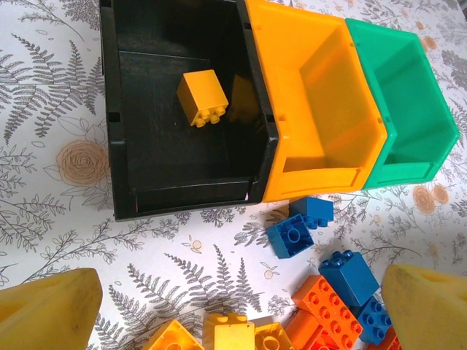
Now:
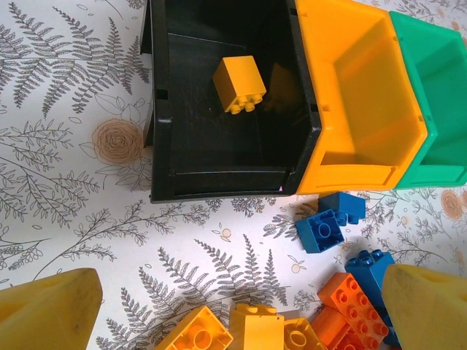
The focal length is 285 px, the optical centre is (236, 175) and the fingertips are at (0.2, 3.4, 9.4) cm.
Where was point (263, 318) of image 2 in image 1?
[232, 327]
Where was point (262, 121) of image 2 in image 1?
[227, 132]
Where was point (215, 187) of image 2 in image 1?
[180, 202]
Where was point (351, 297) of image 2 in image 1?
[323, 298]
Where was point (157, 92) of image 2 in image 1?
[109, 115]
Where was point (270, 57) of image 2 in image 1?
[230, 70]
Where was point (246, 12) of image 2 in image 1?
[205, 27]
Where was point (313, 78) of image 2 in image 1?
[268, 89]
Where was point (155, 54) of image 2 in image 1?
[106, 76]
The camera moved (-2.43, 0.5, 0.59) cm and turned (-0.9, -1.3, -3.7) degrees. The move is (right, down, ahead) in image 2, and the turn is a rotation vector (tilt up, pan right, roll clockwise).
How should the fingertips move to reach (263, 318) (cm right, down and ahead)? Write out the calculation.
Same point in image 1: (232, 327)
Lens distortion: small
Corrected for the turn = (232, 327) rotated by (0.9, 1.3, 3.7) degrees = (229, 321)
Parallax in x = 229 - 263 = -34 px
Pixels from centre = 229 - 236 = -7 px
Depth = (focal length * move right - pixels from centre * move ahead) / parallax = (285 * (-2.43) - (-7) * 0.59) / (-34) = (-692.55 - (-4.13)) / (-34) = -688.42 / (-34) = 20.2 cm
Right of the camera = (x - centre x) * depth / focal length = (263 - 236) * 20.2 / 285 = 1.9 cm
Down from the camera = (y - centre y) * depth / focal length = (318 - 175) * 20.2 / 285 = 10.1 cm
Offset = (right, down, depth) - fingertips = (1.9, 10.1, 20.2) - (0.2, 3.4, 9.4) = (1.7, 6.7, 10.8) cm
Between the fingers? no
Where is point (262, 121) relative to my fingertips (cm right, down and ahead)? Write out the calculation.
Same point in image 1: (227, 132)
Lens distortion: small
Corrected for the turn = (227, 132) rotated by (0.9, 1.3, 3.7) degrees = (236, 127)
Parallax in x = 236 - 262 = -26 px
Pixels from centre = 236 - 236 = 0 px
Depth = (focal length * move right - pixels from centre * move ahead) / parallax = (285 * (-2.43) - 0 * 0.59) / (-26) = (-692.55 - 0) / (-26) = -692.55 / (-26) = 26.6 cm
Right of the camera = (x - centre x) * depth / focal length = (262 - 236) * 26.6 / 285 = 2.4 cm
Down from the camera = (y - centre y) * depth / focal length = (121 - 175) * 26.6 / 285 = -5.0 cm
Offset = (right, down, depth) - fingertips = (2.4, -5.0, 26.6) - (0.2, 3.4, 9.4) = (2.2, -8.4, 17.2) cm
Between the fingers? no
